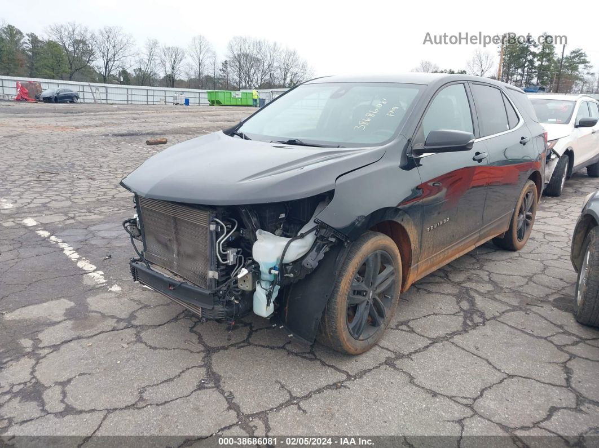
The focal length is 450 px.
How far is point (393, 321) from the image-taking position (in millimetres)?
3531

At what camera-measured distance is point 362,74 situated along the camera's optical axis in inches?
161

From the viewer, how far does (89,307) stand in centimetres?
362

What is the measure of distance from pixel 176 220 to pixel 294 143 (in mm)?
1055

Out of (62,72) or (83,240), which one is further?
(62,72)

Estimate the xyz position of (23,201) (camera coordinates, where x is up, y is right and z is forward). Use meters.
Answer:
(0.33, -4.06, 6.70)

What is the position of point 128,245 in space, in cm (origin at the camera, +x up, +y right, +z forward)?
(-24, -190, 504)

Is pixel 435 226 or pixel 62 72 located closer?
pixel 435 226

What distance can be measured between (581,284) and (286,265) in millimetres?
2499

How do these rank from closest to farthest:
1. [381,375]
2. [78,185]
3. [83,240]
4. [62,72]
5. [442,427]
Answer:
[442,427], [381,375], [83,240], [78,185], [62,72]

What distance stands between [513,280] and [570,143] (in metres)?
5.10

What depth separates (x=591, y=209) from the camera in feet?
11.9

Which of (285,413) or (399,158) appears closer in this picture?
(285,413)

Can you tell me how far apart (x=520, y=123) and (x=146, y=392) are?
4.35 m

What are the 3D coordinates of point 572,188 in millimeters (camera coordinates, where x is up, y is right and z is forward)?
(728, 5585, 9312)

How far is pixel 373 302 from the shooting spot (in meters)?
3.09

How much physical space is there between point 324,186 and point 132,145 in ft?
35.3

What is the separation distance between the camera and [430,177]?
328 centimetres

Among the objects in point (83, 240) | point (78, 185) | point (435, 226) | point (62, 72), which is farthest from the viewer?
point (62, 72)

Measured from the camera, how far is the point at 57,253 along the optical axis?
4.71 metres

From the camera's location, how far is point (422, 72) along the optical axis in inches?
160

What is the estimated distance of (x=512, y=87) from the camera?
5.08 m

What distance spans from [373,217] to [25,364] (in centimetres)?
236
